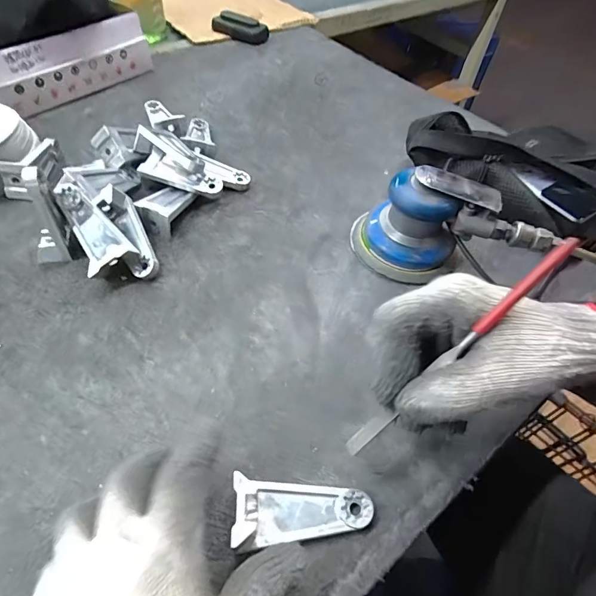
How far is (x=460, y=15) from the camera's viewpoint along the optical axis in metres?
1.350

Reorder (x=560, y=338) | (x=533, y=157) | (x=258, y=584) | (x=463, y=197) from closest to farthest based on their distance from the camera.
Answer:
(x=258, y=584), (x=560, y=338), (x=463, y=197), (x=533, y=157)

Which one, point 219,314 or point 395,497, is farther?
point 219,314

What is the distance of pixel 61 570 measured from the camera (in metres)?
0.196

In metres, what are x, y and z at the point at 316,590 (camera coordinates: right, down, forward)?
(0.012, 0.186, 0.252)

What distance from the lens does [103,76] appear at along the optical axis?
23.80 inches

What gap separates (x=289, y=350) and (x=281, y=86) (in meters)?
0.501

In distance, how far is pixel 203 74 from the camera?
672 mm

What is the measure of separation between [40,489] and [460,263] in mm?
428

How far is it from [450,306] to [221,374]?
0.659ft

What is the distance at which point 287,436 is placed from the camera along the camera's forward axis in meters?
0.312

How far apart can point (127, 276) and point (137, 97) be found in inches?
14.44

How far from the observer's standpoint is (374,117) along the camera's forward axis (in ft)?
1.990

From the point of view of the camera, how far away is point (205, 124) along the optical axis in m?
0.561

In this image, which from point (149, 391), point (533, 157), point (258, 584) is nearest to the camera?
point (258, 584)

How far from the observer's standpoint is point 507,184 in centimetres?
46.5

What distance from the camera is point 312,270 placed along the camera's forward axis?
0.423 meters

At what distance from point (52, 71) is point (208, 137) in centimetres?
23.8

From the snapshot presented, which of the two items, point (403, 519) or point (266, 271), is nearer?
point (403, 519)

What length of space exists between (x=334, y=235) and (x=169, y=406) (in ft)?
0.836

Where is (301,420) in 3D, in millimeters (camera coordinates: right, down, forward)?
(3, 99, 321)

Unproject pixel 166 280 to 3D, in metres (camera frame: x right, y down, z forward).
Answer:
(-0.132, -0.018, 0.401)

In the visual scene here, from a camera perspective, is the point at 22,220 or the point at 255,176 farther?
the point at 255,176
